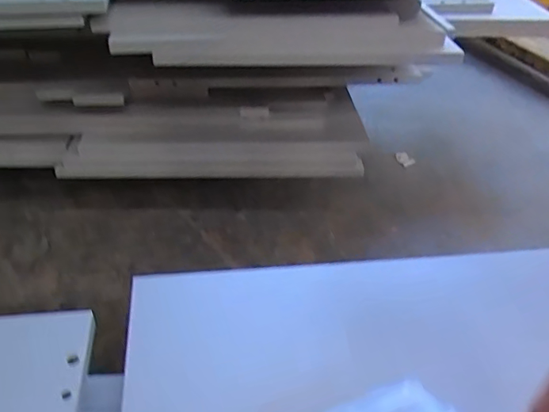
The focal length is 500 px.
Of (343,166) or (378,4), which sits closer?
(378,4)

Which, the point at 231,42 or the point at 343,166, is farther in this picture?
the point at 343,166

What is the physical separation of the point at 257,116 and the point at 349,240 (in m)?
0.29

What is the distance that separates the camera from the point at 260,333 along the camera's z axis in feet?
1.60

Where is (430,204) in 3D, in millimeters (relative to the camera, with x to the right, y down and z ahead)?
(345, -3, 1124)

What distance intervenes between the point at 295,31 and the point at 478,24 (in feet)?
1.75

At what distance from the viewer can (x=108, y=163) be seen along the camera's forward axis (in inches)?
33.71

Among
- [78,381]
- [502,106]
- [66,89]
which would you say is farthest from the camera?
[502,106]

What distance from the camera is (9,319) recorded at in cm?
43.4

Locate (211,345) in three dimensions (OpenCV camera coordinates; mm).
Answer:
(-60, 131, 471)

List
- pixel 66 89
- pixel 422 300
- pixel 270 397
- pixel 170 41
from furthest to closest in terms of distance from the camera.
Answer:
pixel 66 89 → pixel 170 41 → pixel 422 300 → pixel 270 397

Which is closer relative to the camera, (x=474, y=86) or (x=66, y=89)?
(x=66, y=89)

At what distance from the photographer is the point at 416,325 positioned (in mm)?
525

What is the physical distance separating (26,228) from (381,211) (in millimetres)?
716

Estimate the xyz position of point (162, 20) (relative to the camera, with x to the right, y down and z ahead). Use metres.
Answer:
(-0.166, -0.273, 0.733)

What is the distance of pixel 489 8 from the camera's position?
109.4cm

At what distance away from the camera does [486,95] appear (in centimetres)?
145.3

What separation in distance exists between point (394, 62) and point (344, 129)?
0.643ft

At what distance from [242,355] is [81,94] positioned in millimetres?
567

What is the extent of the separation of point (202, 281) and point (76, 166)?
48.4cm

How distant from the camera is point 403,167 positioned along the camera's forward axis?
1163 millimetres

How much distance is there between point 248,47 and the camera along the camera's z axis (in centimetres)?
69.8

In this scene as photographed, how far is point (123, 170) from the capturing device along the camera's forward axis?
0.87 m
